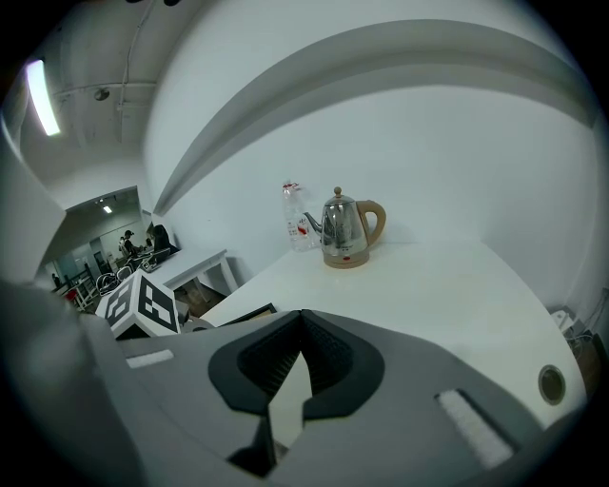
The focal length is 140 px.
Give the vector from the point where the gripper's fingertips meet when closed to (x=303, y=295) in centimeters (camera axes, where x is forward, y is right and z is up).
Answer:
(24.2, 0.2, -8.3)

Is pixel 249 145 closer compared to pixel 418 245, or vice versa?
pixel 418 245

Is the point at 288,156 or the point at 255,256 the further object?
the point at 255,256

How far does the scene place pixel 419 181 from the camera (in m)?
0.386

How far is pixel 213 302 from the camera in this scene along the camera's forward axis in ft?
5.207

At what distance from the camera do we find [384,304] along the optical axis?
0.846 ft

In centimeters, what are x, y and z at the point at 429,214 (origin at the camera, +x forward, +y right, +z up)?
(40.4, 43.3, 9.5)

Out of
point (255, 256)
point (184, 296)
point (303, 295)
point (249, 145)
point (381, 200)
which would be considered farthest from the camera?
point (184, 296)

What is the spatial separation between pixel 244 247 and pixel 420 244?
999mm

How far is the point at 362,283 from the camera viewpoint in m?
0.339

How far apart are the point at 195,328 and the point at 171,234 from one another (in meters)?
2.943

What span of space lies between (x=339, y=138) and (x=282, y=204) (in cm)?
38.7

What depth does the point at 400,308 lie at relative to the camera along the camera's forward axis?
23.6cm

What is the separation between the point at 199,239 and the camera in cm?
135.9

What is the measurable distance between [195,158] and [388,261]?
4.445 ft

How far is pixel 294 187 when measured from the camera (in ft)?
1.907

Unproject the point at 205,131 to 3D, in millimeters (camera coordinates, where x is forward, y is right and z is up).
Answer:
(571, -544, 599)

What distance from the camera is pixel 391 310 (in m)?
0.239

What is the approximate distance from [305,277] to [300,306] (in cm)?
12.3

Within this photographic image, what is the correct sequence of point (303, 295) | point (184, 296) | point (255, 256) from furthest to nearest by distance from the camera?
point (184, 296), point (255, 256), point (303, 295)

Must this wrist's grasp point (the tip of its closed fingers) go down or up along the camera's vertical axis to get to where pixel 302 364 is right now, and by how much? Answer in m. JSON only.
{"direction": "down", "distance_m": 0.139}

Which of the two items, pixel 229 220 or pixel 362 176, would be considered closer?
pixel 362 176

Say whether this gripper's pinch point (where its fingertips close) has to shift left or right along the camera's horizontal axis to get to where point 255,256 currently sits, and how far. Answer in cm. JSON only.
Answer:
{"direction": "left", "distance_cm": 32.9}

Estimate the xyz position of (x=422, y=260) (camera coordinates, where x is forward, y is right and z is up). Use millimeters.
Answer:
(352, 347, -55)

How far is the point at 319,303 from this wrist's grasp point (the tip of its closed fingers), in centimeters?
22.3

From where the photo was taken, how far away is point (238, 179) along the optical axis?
76.5 cm

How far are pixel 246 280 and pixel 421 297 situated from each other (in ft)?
3.792
